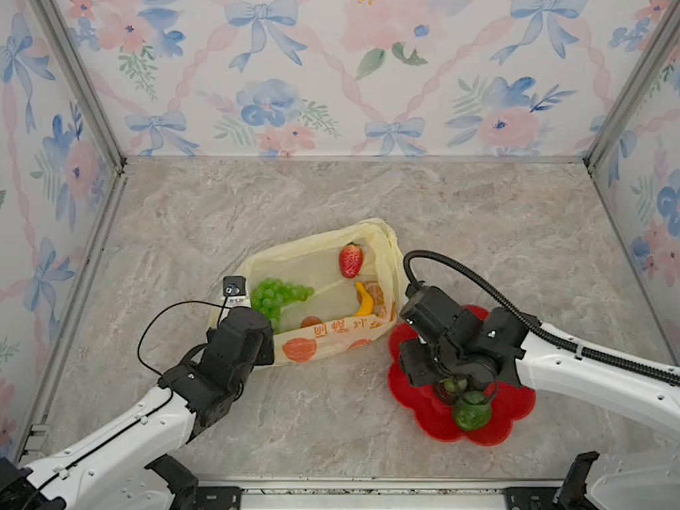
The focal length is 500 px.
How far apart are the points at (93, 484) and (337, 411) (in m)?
0.466
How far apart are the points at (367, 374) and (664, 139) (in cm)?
77.8
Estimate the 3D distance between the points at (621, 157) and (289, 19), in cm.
82.2
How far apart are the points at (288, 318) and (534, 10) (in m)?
0.769
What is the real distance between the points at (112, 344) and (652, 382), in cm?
85.0
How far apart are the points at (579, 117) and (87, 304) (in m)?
1.167
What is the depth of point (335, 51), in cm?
104.4
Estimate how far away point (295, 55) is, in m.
1.051
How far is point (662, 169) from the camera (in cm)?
102.7
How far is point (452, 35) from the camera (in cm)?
101.3
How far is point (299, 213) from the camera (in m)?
1.123
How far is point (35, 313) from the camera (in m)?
0.927
